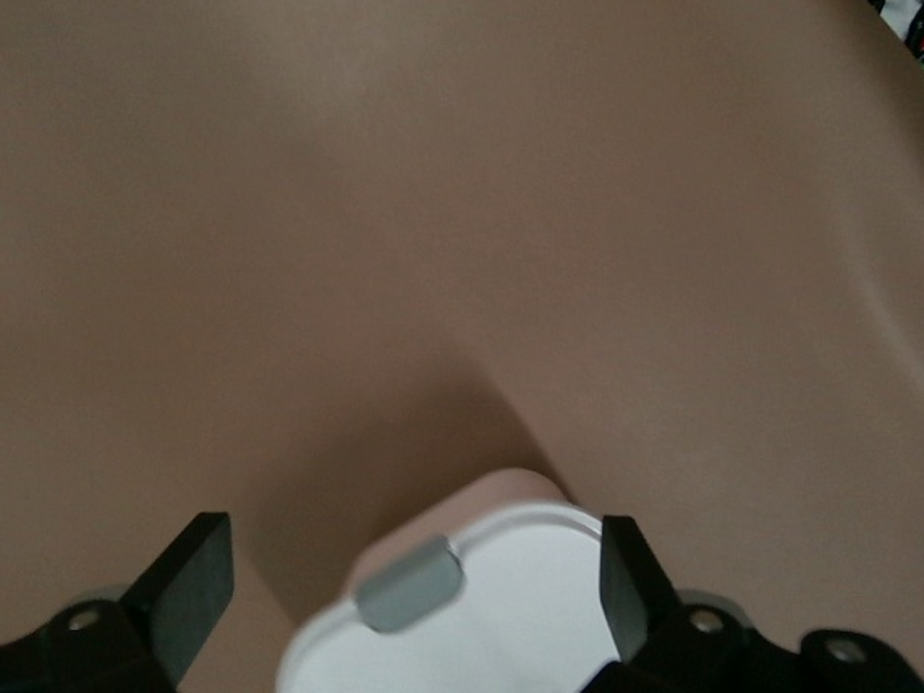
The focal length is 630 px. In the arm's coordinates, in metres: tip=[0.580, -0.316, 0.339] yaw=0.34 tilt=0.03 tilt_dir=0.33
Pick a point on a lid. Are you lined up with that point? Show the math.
Lid: pixel (491, 607)
Spot straight below the gripper: (431, 352)
Gap right in the image: about 0.035 m
Gap up in the image: about -0.129 m
Image right, in the arm's axes = (cos(yaw), sin(yaw)) = (cos(0.34), sin(0.34)) = (0.943, 0.333)
Image up, in the arm's axes = (-sin(yaw), cos(yaw)) = (-0.333, 0.943)
Move = gap right * image right + gap up * image up = 0.035 * (0.943, 0.333) + (-0.129) * (-0.333, 0.943) = (0.076, -0.110) m
Goal = tip + move = (0.580, -0.316) + (0.076, -0.110) = (0.656, -0.426) m
Length of the move = sqrt(0.076^2 + (-0.110)^2) = 0.134 m
Lined up (within 0.02 m)? 0.134 >= 0.02, so no
